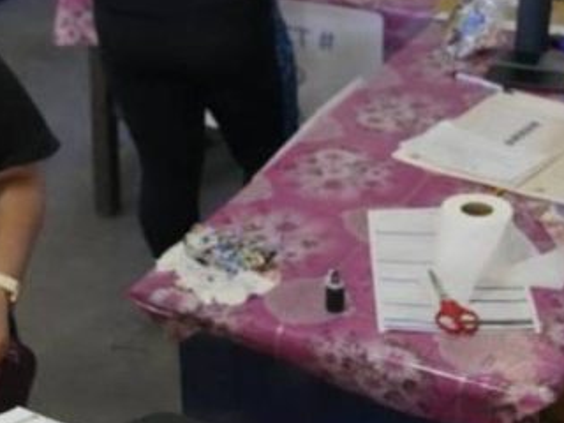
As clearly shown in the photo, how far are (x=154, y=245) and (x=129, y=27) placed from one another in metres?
0.51

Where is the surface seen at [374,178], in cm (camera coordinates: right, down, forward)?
(14, -5, 198)

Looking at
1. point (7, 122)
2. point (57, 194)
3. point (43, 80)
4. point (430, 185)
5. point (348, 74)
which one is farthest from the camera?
point (43, 80)

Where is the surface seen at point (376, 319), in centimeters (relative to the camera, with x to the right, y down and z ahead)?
(12, 14, 166)

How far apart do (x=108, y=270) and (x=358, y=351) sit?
149cm

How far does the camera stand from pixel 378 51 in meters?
2.75

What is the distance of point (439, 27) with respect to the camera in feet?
8.33

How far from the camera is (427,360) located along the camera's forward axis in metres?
1.59

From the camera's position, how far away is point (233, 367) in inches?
69.8

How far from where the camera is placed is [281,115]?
2.55 metres

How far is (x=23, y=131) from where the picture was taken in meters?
1.55

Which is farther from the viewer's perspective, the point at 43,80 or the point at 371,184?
the point at 43,80

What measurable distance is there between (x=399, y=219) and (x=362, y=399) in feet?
0.94

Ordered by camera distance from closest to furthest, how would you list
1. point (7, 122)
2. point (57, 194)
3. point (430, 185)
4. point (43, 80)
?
point (7, 122)
point (430, 185)
point (57, 194)
point (43, 80)

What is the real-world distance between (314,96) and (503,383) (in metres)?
1.43

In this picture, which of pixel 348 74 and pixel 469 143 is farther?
pixel 348 74

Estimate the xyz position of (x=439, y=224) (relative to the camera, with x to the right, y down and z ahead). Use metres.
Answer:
(0.21, 0.02, 1.75)

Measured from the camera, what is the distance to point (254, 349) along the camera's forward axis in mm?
1688

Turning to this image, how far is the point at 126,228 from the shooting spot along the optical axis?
10.5 ft

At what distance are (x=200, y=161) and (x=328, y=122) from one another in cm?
49

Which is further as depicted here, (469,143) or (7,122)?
(469,143)

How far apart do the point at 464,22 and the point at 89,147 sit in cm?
145

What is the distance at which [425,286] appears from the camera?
67.5 inches
